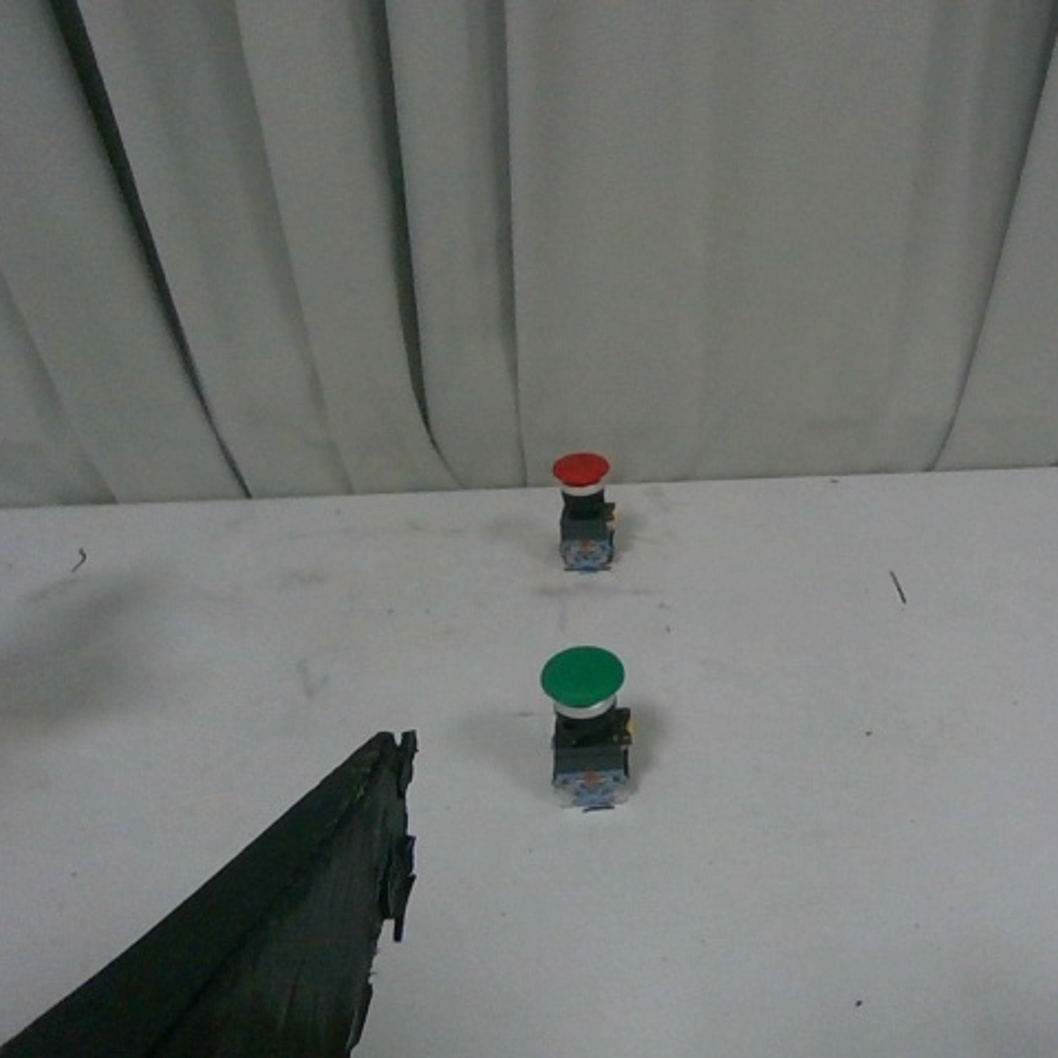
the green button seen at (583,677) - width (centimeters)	4
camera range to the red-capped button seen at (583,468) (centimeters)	58
